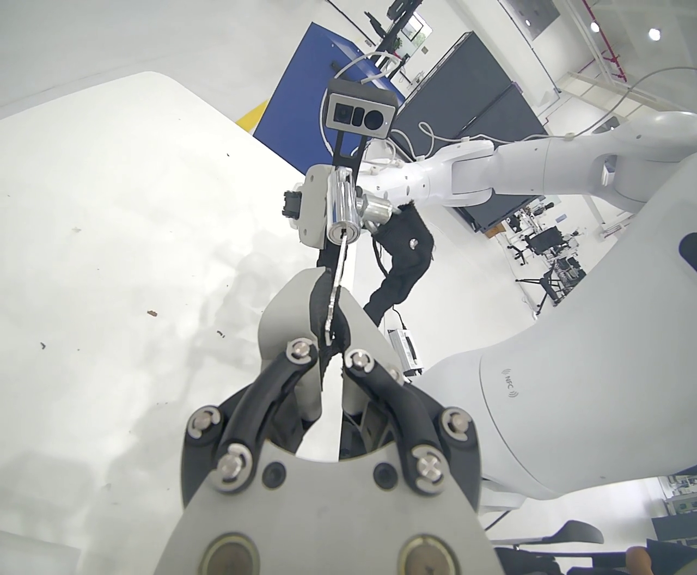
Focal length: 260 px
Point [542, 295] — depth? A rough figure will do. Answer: 459 centimeters
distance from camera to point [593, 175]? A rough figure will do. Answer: 35 centimeters
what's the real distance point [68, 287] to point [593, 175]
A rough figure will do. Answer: 69 centimeters
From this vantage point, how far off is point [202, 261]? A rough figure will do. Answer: 38 centimeters
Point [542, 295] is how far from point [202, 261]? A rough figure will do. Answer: 581 centimeters
